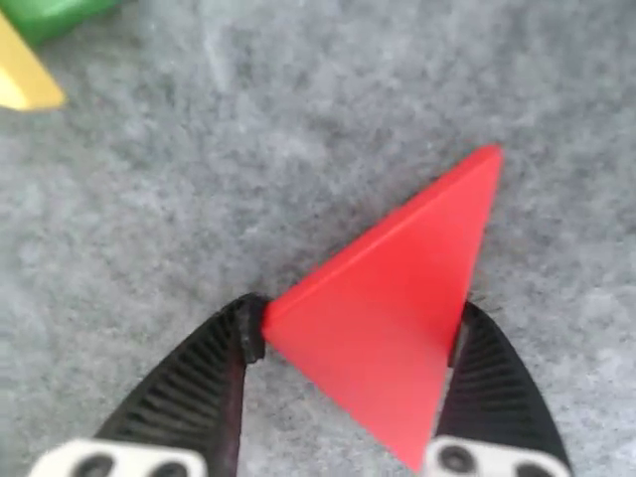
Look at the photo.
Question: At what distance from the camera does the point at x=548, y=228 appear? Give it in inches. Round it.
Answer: I'd say 4 in.

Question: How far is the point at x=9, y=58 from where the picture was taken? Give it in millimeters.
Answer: 74 mm, roughly.

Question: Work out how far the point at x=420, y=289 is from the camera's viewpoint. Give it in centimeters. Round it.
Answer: Looks like 11 cm.

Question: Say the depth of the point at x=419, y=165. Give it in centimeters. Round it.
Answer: The point at x=419, y=165 sits about 10 cm away.

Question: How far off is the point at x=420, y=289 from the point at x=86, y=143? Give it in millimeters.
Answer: Somewhere around 83 mm.

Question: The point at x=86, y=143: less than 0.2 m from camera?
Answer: yep

